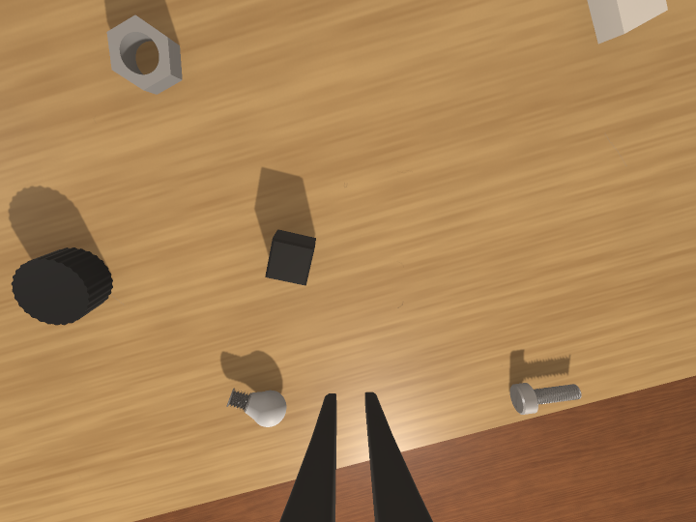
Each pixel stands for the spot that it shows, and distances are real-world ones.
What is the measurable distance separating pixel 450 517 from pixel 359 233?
55.81 inches

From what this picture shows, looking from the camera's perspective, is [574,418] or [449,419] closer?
[449,419]

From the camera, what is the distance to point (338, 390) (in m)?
0.231

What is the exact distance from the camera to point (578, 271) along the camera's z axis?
214mm

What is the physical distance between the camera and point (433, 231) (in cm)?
20.1

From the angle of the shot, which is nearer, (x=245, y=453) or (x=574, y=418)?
(x=245, y=453)

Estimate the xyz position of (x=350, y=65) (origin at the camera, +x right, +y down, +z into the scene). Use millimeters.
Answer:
(1, -98, 172)

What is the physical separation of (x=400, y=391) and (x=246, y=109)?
0.644 feet

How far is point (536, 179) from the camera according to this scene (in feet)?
0.639

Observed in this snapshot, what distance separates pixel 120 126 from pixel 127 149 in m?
0.011

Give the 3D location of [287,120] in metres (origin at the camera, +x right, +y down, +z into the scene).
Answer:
(-0.031, -0.073, 0.178)

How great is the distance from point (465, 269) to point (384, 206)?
64 mm

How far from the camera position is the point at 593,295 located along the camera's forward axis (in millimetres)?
220

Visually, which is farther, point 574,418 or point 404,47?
point 574,418

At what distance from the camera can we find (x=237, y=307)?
20.8 cm

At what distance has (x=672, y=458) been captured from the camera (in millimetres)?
1191

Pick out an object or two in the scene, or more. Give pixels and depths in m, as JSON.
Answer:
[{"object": "nut", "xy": [129, 46], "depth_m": 0.158}, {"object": "bulb", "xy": [260, 406], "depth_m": 0.210}, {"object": "cube", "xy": [290, 257], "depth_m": 0.178}, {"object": "bolt", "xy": [540, 395], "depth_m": 0.226}, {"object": "cap", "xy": [62, 285], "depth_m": 0.176}]

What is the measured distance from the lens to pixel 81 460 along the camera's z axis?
23.6 centimetres
